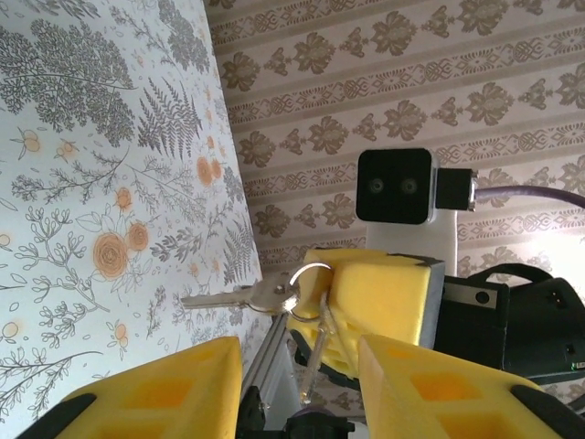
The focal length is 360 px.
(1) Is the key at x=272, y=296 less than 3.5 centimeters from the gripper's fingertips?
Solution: Yes
